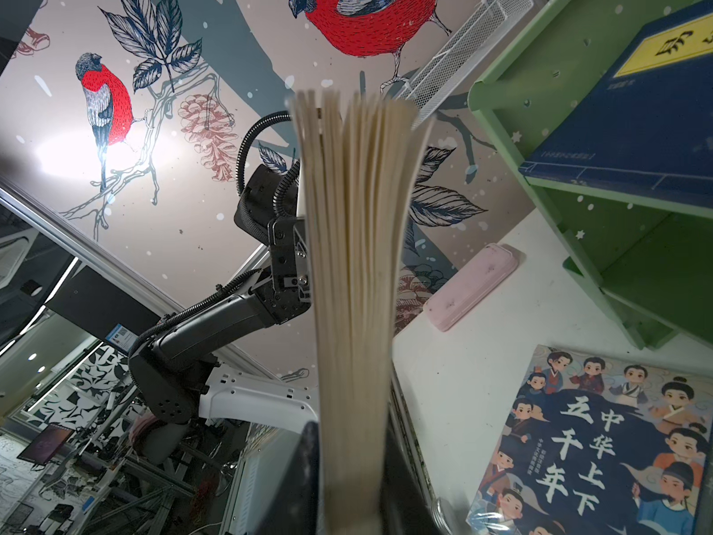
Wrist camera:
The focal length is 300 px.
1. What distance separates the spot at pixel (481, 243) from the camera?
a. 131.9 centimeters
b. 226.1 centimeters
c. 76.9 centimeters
c
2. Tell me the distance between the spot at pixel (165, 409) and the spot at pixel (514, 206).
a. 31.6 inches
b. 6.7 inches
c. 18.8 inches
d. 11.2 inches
a
